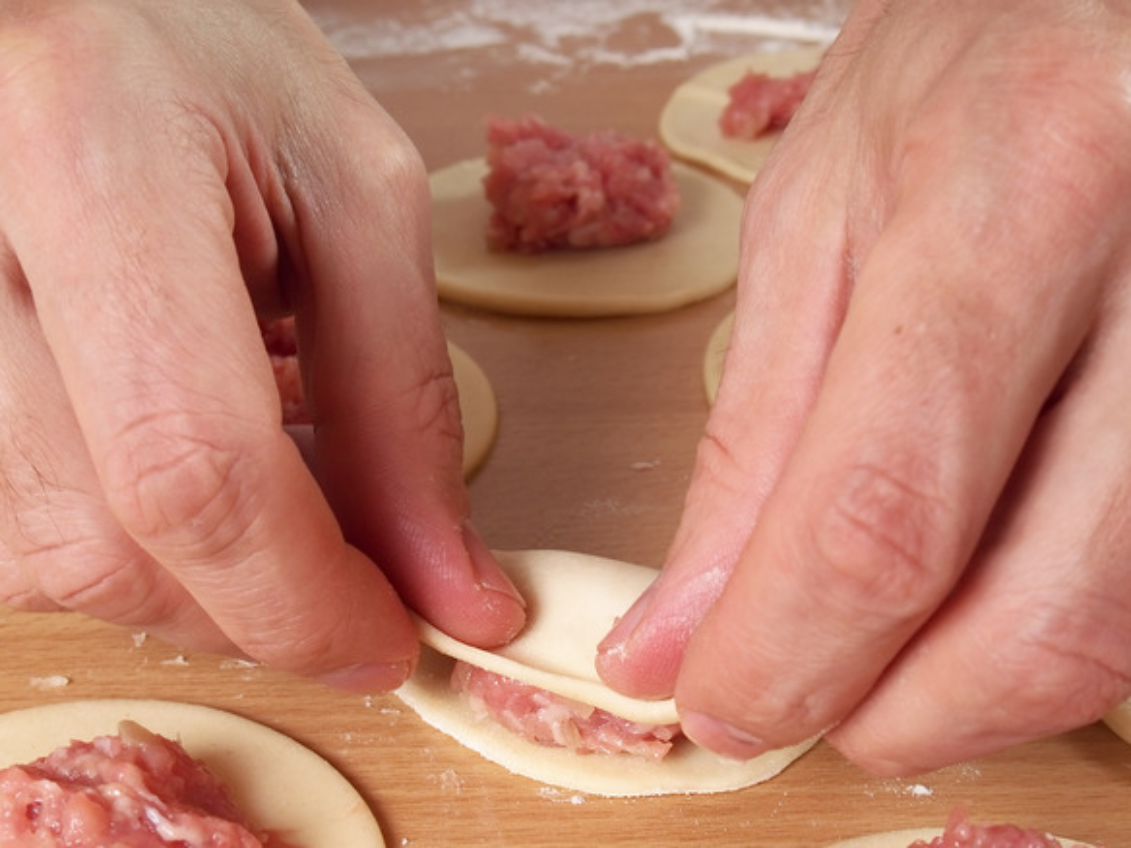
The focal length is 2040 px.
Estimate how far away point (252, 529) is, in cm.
23.2
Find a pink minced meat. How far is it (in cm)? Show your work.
Pixel: (558, 717)
Edges: (452, 684), (669, 750)
Apparent size = sqrt((669 - 452)**2 + (750 - 684)**2) = 227 px
Real size ~ 3.1 cm
Distance = focal length * real size / apparent size = 2040 * 3.1 / 227 = 27.9 cm
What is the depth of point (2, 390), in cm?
24.2
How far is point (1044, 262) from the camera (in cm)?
20.9
